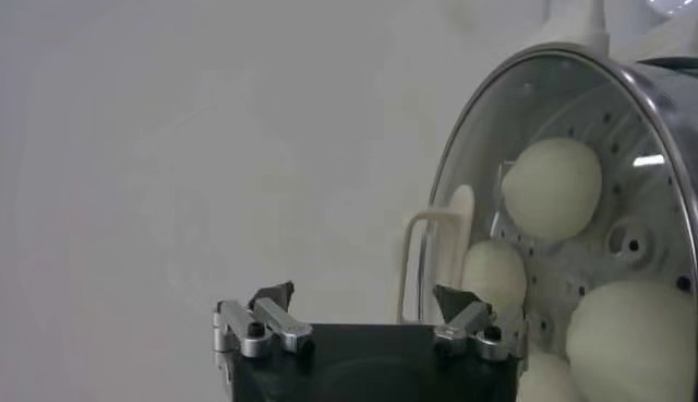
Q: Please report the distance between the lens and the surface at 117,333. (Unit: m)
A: 0.519 meters
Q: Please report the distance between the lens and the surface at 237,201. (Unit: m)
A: 0.526 meters
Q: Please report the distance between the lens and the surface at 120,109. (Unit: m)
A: 0.508 meters
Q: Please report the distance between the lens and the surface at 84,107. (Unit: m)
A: 0.504 meters
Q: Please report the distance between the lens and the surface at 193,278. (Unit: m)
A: 0.525 meters
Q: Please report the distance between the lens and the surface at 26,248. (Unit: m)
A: 0.504 meters
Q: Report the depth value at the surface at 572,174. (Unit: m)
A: 0.247 meters
